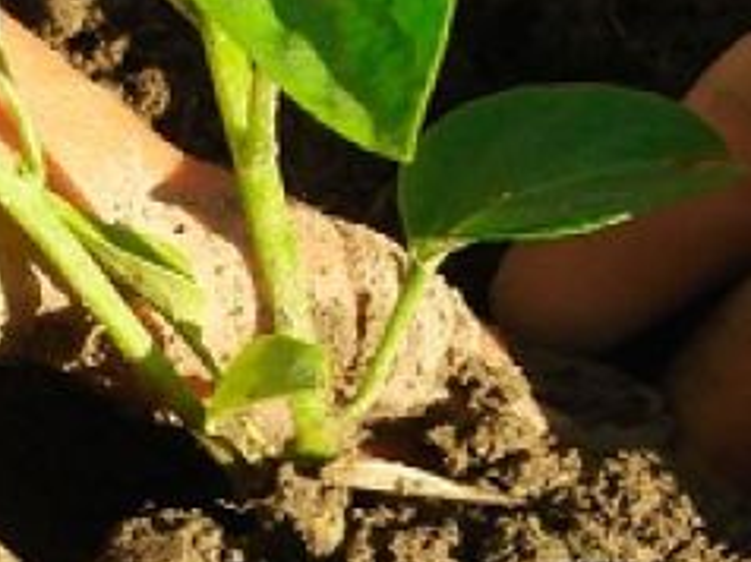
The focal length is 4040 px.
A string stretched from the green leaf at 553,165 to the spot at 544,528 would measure 1.6 inches.
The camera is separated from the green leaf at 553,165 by 16.1 inches.
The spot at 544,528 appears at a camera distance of 16.7 inches.
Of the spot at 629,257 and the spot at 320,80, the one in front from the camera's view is the spot at 320,80.
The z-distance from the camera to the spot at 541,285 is 18.3 inches.
